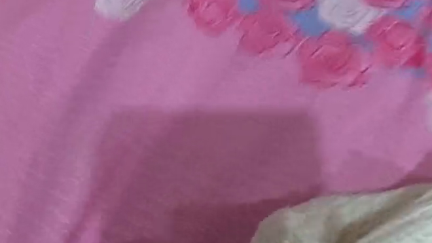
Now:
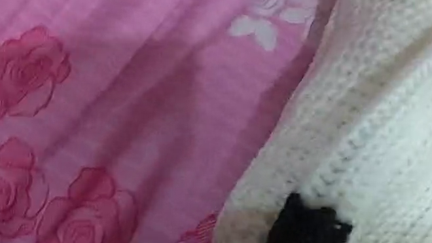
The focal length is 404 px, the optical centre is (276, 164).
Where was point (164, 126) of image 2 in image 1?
out of view
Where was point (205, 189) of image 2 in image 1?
out of view
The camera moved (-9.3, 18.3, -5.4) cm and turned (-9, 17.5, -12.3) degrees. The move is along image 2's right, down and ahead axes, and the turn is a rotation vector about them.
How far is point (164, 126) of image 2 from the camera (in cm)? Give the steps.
Match in image 1: out of view, so can't triangulate
Depth by eye ≈ 13.3 cm
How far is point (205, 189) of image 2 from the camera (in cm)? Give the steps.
Match in image 1: out of view, so can't triangulate
Depth by eye ≈ 13.6 cm
